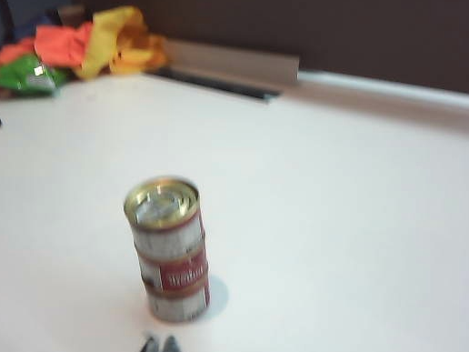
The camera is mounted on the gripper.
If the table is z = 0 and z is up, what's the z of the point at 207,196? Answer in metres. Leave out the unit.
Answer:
0.000
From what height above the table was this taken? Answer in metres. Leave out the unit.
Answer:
0.267
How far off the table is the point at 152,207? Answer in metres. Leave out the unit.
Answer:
0.104
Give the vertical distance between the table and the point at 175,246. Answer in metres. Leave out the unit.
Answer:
0.082
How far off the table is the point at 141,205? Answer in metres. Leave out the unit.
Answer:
0.105
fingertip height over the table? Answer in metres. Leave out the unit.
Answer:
0.187
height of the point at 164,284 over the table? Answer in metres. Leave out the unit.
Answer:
0.045
